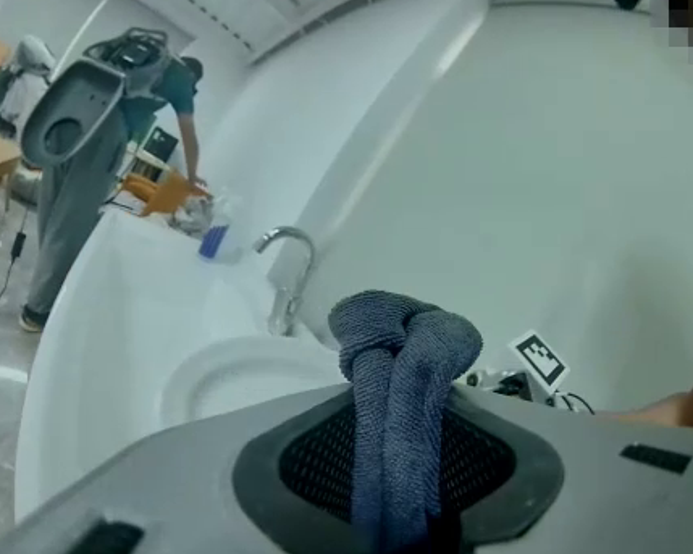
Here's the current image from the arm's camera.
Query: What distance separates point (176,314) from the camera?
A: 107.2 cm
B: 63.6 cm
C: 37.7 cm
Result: B
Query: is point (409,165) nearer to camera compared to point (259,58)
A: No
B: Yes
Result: B
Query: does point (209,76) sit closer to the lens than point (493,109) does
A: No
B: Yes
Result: A
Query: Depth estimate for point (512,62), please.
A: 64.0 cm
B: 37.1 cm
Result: A
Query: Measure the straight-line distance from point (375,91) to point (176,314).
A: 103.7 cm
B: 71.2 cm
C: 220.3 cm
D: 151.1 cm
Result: A
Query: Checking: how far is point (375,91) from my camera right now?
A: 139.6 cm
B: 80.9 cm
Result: B
